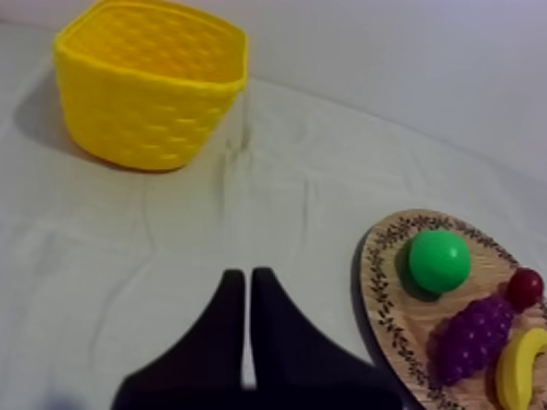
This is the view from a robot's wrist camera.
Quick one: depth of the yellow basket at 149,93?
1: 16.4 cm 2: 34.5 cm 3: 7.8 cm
2
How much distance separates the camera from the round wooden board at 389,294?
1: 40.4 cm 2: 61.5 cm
1
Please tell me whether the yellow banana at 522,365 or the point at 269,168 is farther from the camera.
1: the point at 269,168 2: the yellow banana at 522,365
1
